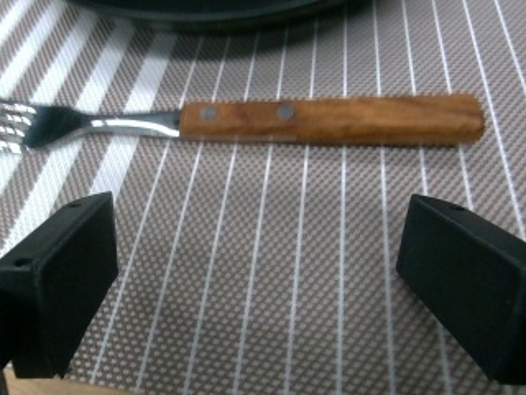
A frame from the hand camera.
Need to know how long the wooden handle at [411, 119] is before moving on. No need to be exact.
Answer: 98 mm
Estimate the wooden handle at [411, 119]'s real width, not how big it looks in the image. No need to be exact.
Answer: 15 mm
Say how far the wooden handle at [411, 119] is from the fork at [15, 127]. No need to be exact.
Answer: 150 mm
